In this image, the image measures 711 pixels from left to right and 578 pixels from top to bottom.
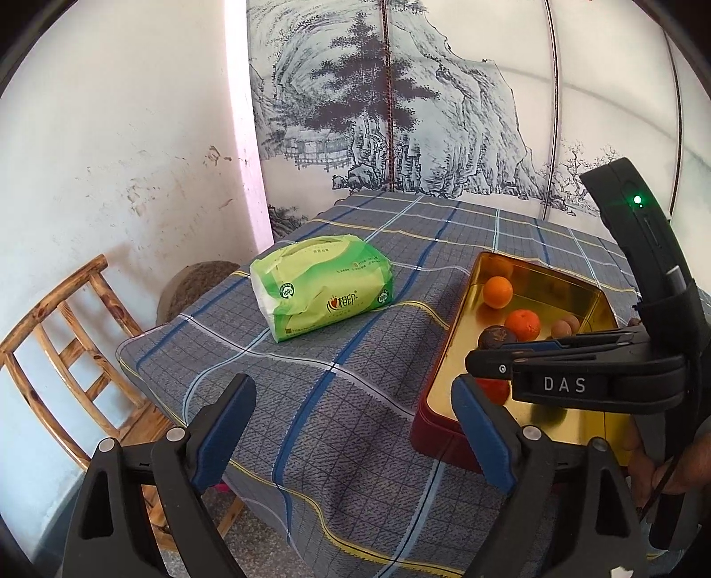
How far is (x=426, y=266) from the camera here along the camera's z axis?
37.0 centimetres

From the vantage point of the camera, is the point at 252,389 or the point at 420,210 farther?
the point at 420,210

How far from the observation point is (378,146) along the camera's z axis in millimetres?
736

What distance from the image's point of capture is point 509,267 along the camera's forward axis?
29.1 cm

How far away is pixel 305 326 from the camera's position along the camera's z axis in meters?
0.256

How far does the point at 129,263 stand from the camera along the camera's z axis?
1.971 ft

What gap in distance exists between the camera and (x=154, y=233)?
663 millimetres

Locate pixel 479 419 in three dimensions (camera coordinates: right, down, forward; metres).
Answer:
(0.043, 0.040, 0.081)

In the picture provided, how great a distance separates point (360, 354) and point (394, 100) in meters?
0.758

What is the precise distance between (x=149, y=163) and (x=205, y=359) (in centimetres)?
73.3

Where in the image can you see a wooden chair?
(83,339)

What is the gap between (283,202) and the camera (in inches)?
38.07

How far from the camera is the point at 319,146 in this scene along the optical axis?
791 mm

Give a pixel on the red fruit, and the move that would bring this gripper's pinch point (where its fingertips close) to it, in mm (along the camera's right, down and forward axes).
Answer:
[493, 389], offset (104, 30, 47)

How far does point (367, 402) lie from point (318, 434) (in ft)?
0.144

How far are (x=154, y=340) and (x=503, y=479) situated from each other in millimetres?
348

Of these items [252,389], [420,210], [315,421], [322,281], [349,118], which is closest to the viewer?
[252,389]

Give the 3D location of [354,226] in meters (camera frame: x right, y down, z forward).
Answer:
(0.002, -0.145, 0.507)

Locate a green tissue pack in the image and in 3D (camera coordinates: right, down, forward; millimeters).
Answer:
(322, 287), at (-29, -14, 254)

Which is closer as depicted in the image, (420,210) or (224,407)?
(224,407)
